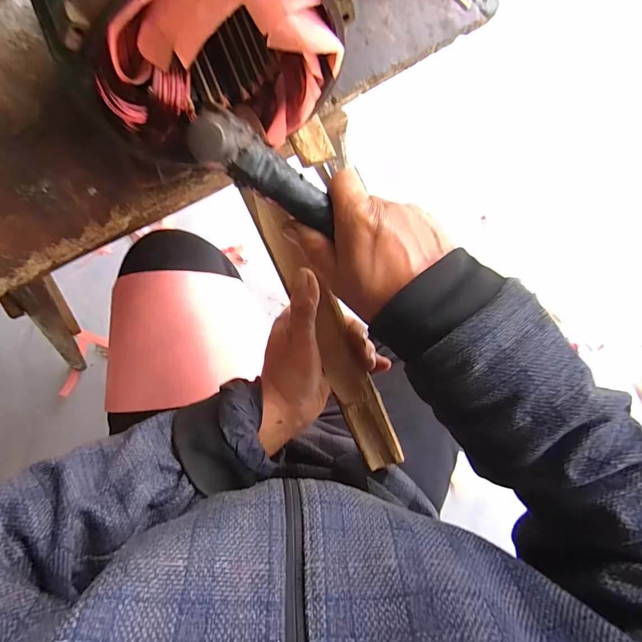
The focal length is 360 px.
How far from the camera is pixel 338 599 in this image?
18.6 centimetres

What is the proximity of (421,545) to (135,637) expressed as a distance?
0.483 feet

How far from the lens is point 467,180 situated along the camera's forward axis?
1.04m

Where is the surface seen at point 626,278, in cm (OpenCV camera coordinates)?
(59.7, -8.2, 70.0)

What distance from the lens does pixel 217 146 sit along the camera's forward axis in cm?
20.6

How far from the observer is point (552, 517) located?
9.27 inches

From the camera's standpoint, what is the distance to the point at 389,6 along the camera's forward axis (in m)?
0.37

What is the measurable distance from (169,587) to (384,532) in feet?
0.38

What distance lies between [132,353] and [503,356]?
374 mm

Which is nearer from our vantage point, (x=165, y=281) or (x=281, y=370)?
(x=281, y=370)

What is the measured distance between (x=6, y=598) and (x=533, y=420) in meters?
0.31

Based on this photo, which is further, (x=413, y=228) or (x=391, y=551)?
(x=413, y=228)

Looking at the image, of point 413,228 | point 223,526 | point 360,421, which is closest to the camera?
point 223,526

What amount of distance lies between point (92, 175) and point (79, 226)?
0.153 feet

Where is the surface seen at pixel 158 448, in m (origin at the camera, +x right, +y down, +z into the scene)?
(-0.124, 0.098, 0.275)

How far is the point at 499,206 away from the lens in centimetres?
98.6

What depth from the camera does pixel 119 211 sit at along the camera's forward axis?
319 mm

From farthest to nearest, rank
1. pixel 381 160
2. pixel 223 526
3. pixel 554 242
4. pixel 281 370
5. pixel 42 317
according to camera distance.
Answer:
pixel 381 160
pixel 554 242
pixel 42 317
pixel 281 370
pixel 223 526

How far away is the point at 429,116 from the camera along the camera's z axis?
1.03 metres

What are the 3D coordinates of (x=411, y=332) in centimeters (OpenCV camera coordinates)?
(6.1, 0.8, 24.1)

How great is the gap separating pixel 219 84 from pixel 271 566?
1.131ft

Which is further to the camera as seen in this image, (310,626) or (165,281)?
(165,281)

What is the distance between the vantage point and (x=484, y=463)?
0.26 meters
